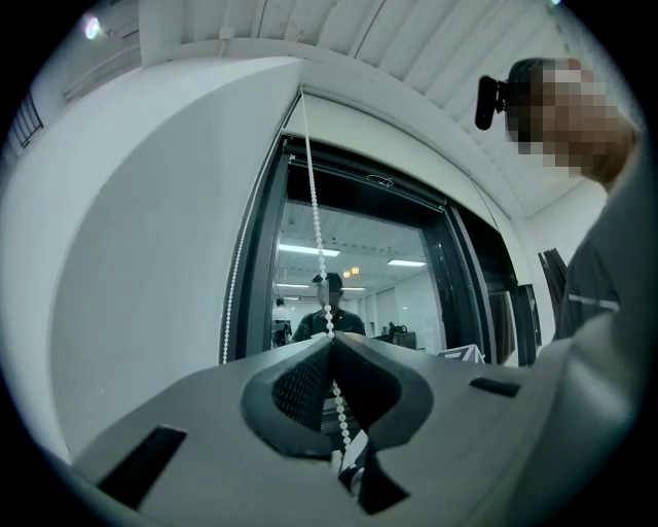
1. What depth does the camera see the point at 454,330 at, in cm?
Roughly 55 centimeters
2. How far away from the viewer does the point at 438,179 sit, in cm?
Roughly 69 centimeters
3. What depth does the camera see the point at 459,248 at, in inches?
Roughly 23 inches
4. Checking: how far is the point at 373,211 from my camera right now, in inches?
Roughly 26 inches
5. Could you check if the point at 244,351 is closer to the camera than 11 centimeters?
No
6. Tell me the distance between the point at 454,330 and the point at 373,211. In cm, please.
Roughly 66 centimeters
